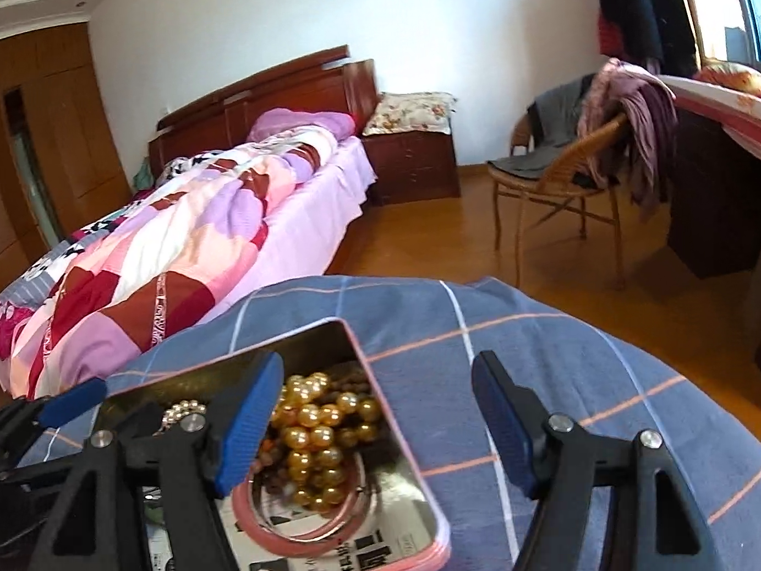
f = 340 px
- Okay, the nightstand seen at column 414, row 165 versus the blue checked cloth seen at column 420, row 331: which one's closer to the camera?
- the blue checked cloth
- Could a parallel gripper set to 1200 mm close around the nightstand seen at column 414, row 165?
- yes
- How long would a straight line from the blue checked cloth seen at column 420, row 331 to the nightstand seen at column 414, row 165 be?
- approximately 182.6 cm
